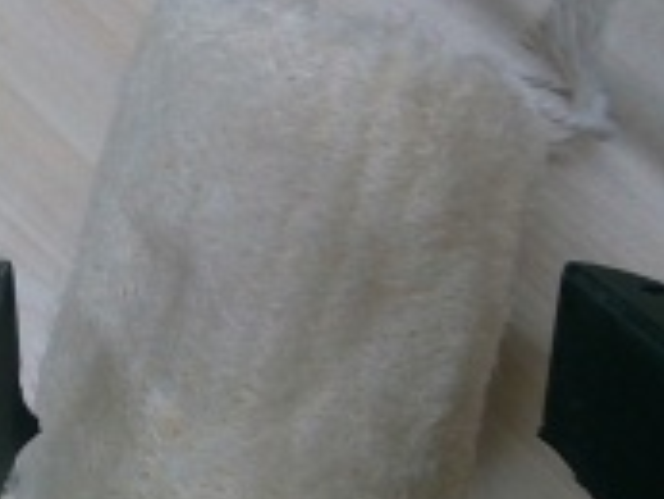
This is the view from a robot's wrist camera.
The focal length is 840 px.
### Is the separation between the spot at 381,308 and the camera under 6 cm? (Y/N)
N

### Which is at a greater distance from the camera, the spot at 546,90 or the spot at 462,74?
the spot at 546,90

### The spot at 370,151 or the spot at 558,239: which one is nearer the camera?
the spot at 370,151

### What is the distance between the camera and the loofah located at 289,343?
10.1 cm

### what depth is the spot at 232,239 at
10.1 cm

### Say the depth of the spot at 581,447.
9.9 cm

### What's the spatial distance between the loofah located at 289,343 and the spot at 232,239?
1.4 cm

